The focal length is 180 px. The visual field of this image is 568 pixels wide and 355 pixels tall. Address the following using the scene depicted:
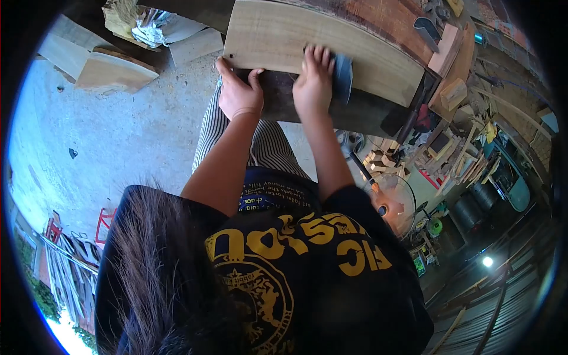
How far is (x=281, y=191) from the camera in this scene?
333 millimetres

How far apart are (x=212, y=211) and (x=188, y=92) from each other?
3.512 ft

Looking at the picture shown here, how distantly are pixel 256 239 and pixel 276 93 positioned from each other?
313 mm

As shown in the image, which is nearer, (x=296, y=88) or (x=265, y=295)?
(x=265, y=295)

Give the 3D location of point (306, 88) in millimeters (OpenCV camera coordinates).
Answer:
(37, -164, 304)

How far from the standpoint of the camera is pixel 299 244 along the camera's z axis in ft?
0.535

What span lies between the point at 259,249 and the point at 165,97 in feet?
3.909

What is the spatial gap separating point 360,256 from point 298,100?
0.283m

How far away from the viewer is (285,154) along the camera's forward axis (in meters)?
0.570

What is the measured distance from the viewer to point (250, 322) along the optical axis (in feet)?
0.290

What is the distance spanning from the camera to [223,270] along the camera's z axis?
0.113 meters

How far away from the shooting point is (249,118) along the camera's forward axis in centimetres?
31.3

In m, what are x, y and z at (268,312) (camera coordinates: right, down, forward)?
(-0.012, 0.090, 0.098)

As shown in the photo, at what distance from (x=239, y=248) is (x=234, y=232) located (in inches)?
0.79

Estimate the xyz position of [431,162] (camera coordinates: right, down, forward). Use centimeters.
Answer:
(128.0, -14.1, 121.4)

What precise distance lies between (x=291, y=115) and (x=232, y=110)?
137 millimetres

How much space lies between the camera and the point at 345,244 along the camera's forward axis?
177mm

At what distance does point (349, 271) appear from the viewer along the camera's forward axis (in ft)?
0.521

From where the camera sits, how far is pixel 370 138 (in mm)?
1523
